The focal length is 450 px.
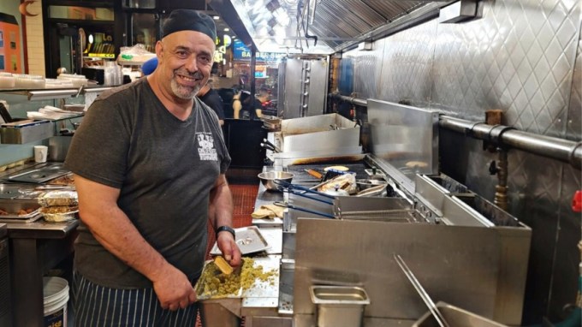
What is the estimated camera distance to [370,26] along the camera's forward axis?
427 centimetres

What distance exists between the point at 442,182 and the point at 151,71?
237 cm

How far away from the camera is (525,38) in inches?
67.9

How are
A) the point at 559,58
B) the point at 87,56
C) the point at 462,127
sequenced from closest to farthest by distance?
the point at 559,58, the point at 462,127, the point at 87,56

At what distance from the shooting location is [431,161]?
8.02 ft

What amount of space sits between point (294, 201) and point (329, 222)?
1.48 meters

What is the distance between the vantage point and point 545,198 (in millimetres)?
1568

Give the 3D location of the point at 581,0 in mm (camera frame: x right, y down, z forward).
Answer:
(894, -502, 1380)

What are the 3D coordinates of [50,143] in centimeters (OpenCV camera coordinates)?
(-227, -19, 422)

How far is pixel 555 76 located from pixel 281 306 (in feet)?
4.13

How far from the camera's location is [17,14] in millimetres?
7180

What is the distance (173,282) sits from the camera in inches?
63.9

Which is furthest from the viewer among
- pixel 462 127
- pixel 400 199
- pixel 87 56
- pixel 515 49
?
pixel 87 56

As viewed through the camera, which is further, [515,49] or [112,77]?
[112,77]

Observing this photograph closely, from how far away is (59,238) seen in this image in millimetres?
2596

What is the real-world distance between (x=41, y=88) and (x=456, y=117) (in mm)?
2558

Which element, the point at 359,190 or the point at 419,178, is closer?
the point at 419,178

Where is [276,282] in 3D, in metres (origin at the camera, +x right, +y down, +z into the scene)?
(-0.06, 0.49, 1.86)

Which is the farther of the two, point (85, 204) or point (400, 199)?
point (400, 199)

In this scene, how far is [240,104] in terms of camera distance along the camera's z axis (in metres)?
8.65

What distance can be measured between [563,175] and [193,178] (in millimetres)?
1317

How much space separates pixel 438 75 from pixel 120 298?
2.12 meters

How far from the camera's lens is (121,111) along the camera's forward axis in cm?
161
